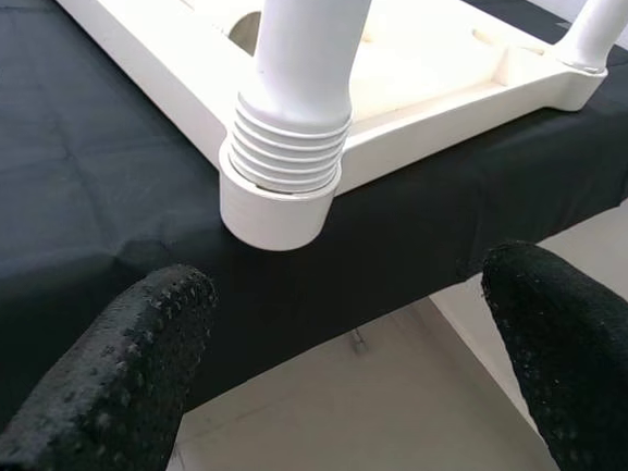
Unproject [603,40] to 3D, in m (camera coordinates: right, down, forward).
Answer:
(0.256, -0.172, 0.389)

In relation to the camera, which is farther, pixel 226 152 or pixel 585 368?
pixel 226 152

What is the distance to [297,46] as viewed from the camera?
0.519ft

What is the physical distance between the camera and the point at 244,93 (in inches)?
6.99

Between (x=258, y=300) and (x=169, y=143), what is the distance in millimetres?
100

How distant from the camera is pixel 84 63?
0.291 metres

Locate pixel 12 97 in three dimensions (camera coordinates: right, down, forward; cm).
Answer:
(-16.6, -7.6, 24.6)

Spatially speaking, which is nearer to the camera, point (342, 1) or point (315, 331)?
point (342, 1)

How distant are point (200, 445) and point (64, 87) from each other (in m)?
0.687

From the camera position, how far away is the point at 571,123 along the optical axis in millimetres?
383

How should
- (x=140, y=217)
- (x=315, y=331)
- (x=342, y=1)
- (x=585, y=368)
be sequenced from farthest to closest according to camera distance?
(x=315, y=331) > (x=140, y=217) > (x=342, y=1) > (x=585, y=368)

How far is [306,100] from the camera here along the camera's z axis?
6.71 inches

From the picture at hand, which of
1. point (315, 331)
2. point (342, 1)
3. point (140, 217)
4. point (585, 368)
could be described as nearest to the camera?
point (585, 368)

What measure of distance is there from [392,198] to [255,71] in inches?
4.84

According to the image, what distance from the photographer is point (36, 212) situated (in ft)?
0.628

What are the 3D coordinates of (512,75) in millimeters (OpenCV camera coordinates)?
(175, -142, 391)

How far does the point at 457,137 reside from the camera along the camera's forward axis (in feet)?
1.023

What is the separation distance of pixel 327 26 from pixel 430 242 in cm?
18.4

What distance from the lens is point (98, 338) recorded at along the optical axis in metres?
0.066

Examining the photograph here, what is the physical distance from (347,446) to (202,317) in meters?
0.811

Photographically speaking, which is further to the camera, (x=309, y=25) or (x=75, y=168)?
(x=75, y=168)

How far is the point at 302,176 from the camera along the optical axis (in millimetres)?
191
